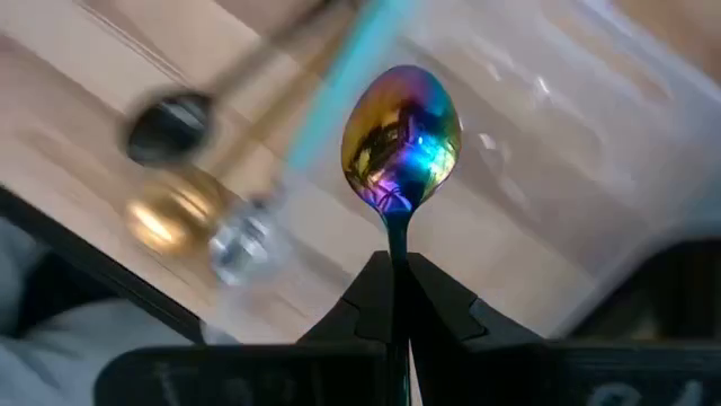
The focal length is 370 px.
What's the spatial distance between the spot at pixel (327, 115) and the iridescent purple spoon located at (401, 134) in mm? Tell me briefly.
roughly 120 millimetres

What's the distance from my viewpoint to the spot at pixel (625, 64) in mm? Tell me briefly.
188 millimetres from the camera.

I want to know how far the spot at pixel (704, 200) is from the spot at pixel (201, 94). (Unit: mm) Tell me briefly.
Around 292 millimetres, point to point.

What distance separates the spot at pixel (652, 152) from the camera in mm? Tell me briefly.
198 millimetres, roughly.

How much distance lies between the spot at pixel (652, 152) and the spot at pixel (296, 67), point to point in mm? Tell me briefly.
My estimate is 201 millimetres.

I'm trying to figure out if the iridescent purple spoon located at (401, 134) or the spot at pixel (296, 67) is closer to the camera. Which? Tell me briefly.
The closer one is the iridescent purple spoon located at (401, 134).

distance camera the spot at pixel (327, 115)
(Unit: mm) Tell me briefly.
About 209 millimetres from the camera.

Checking: how far is the spot at pixel (575, 125) from the spot at pixel (625, 64) in mm? Tell me briefly.
Approximately 37 millimetres.

